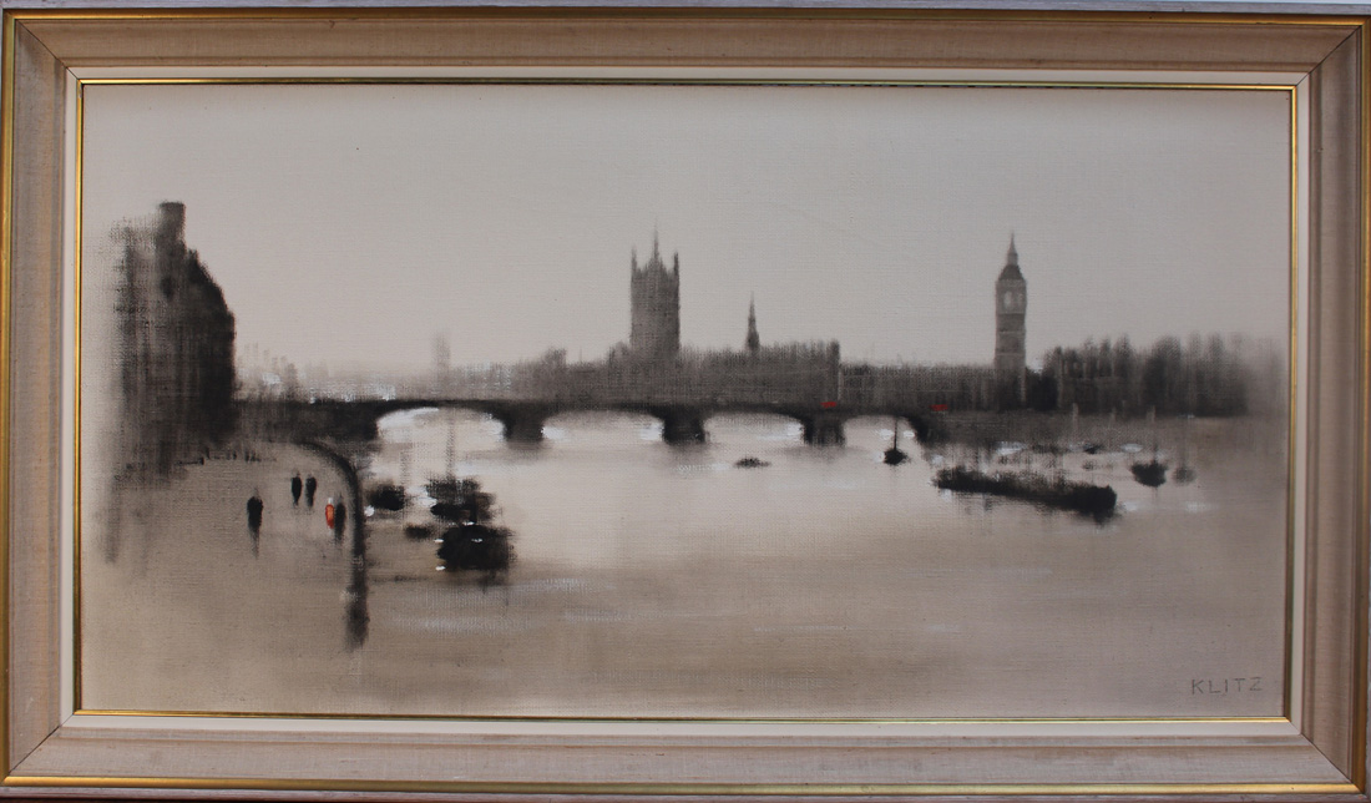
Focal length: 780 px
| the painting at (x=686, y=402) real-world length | 37.8 inches |
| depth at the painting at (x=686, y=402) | 24.5 inches |
